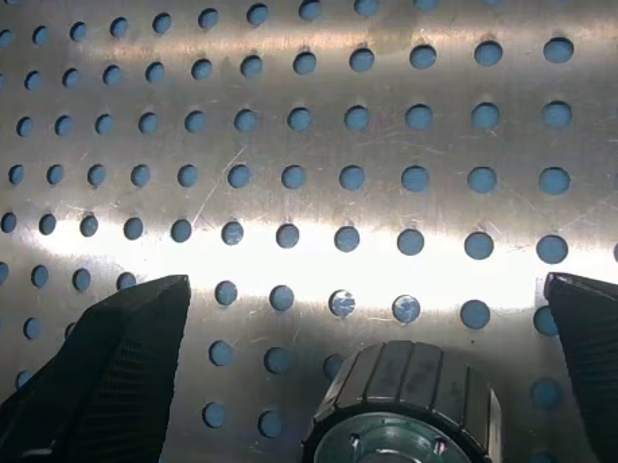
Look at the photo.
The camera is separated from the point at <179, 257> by 156 mm.
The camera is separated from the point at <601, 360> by 86 mm.
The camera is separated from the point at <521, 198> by 132 mm.
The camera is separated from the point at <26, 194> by 175 mm.
